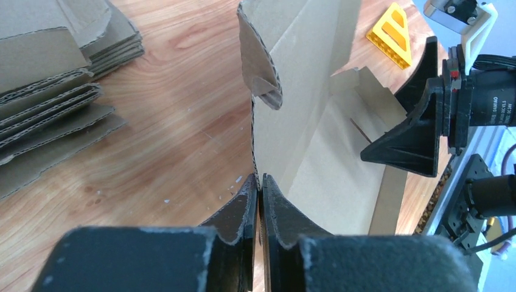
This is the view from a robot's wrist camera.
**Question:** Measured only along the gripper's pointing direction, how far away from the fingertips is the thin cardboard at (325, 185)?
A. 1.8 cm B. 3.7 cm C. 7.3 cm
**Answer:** C

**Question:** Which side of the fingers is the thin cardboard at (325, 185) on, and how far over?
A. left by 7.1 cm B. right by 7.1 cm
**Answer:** B

